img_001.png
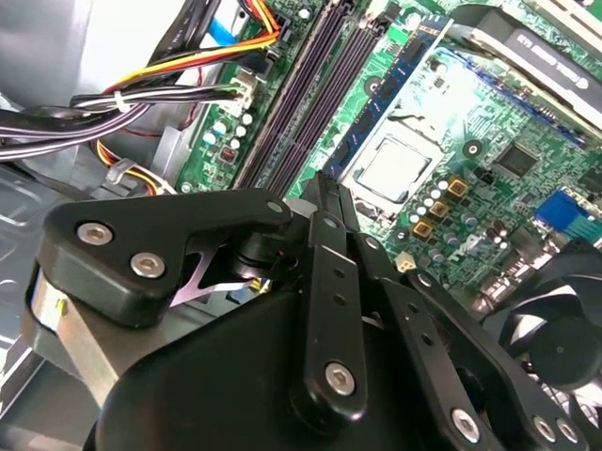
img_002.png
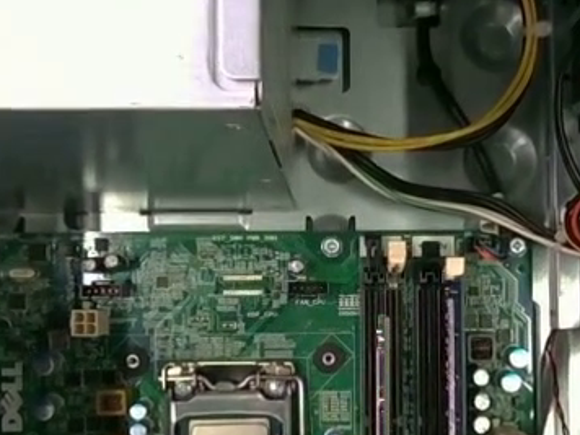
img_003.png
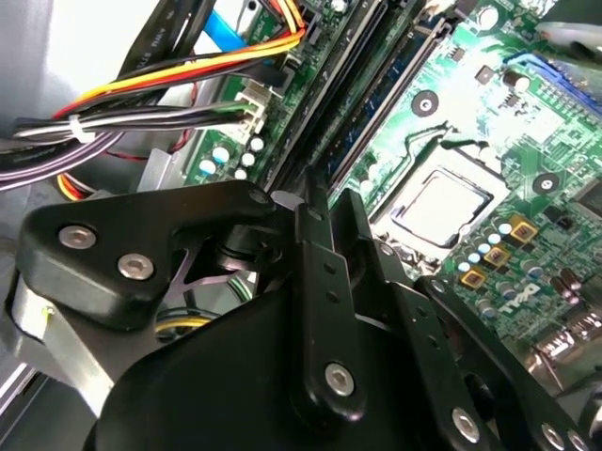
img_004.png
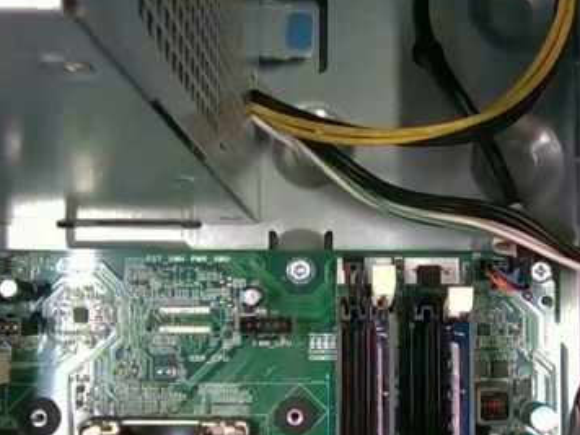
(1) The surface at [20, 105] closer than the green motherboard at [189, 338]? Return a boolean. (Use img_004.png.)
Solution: true
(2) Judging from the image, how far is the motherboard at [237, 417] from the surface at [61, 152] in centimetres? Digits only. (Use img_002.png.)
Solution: 13
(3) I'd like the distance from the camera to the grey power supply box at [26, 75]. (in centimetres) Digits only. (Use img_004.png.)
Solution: 7
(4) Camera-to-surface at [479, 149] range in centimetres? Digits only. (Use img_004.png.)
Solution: 21
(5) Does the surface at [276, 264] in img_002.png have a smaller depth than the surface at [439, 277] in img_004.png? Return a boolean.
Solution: false
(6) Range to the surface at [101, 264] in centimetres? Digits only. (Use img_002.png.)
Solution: 25
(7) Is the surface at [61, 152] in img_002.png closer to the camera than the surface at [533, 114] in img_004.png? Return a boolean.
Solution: true
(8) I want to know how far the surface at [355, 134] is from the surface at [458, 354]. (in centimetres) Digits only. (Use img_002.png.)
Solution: 9
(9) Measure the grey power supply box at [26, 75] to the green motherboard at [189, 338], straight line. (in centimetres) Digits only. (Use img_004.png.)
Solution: 13
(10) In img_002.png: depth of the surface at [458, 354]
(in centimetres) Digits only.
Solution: 23
